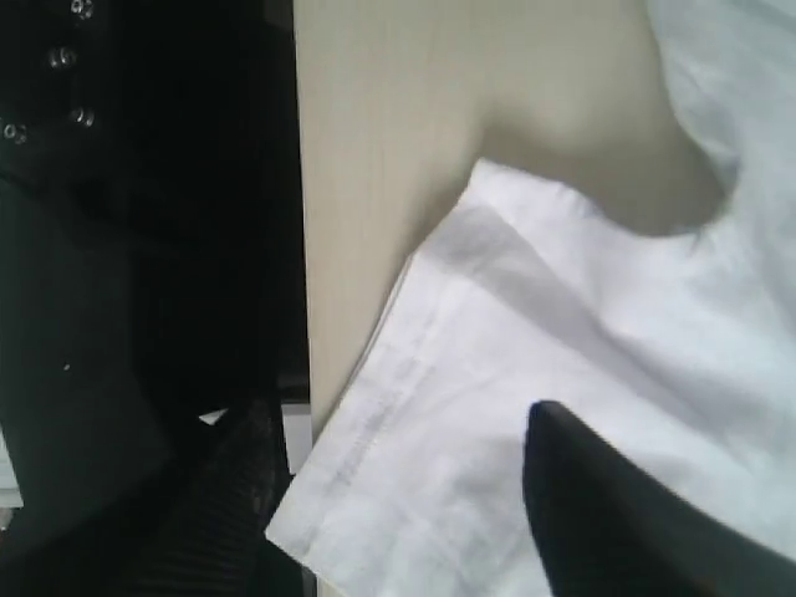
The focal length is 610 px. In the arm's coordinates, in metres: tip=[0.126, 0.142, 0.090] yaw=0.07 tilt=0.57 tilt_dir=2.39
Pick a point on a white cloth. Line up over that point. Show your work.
White cloth: at (529, 301)
Where the gripper would land: (509, 387)
Offset right in the image ≈ 0.006 m
Offset up in the image ≈ 0.030 m
Image right, in the arm's axes = (cos(yaw), sin(yaw)) = (cos(0.07), sin(0.07)) = (0.998, 0.070)
Image up, in the arm's axes = (-sin(yaw), cos(yaw)) = (-0.070, 0.998)
Move = offset right × image right + offset up × image up = 0.006 × (0.998, 0.070) + 0.030 × (-0.070, 0.998) = (0.004, 0.030) m
New position = tip + move = (0.126, 0.142) + (0.004, 0.030) = (0.130, 0.172) m
Distance to move = √(0.004² + 0.030²) = 0.030 m
Already lined up (within 0.02 m)? 0.030 ≥ 0.02, so no
